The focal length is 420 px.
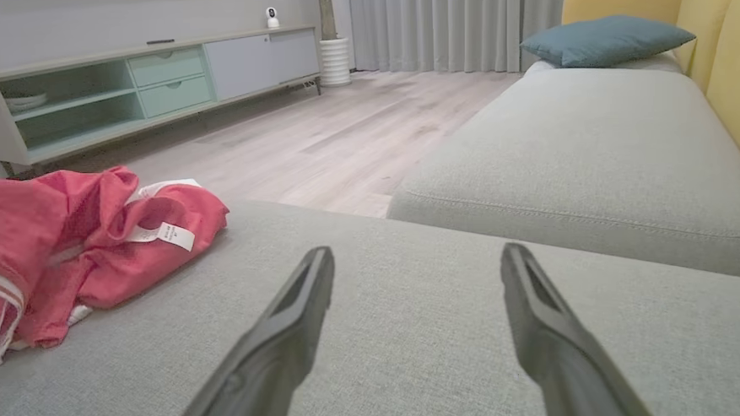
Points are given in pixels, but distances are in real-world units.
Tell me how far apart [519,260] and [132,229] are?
1.388 ft

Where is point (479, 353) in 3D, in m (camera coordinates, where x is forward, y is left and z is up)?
(0.280, -0.076, -0.101)

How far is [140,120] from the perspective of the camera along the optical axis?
87.00 inches

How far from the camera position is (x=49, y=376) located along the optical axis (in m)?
0.334

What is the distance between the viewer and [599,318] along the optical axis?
0.296 metres

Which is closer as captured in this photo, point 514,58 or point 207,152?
point 207,152

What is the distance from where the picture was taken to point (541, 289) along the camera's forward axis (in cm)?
8.7

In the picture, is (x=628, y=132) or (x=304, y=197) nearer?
(x=628, y=132)

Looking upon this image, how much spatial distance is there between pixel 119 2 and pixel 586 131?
8.368 feet

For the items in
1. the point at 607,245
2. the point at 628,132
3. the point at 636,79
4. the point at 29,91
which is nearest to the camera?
the point at 607,245

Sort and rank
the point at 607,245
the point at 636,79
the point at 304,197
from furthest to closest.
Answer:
the point at 304,197, the point at 636,79, the point at 607,245

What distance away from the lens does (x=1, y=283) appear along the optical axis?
35.1cm

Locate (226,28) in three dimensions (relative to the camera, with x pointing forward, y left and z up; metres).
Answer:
(2.949, 0.963, 1.213)

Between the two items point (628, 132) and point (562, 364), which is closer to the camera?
point (562, 364)

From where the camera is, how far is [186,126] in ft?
9.090

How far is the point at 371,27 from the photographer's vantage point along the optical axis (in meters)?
4.098

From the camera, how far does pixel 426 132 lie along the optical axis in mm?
2145

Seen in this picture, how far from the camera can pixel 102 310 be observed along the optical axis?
40.0 cm

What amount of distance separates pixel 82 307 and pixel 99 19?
2453mm

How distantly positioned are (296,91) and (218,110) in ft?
2.373

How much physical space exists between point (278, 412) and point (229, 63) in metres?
2.768

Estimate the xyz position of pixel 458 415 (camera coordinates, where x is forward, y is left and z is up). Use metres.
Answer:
(0.240, -0.053, -0.125)

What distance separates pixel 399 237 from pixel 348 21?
4102 mm
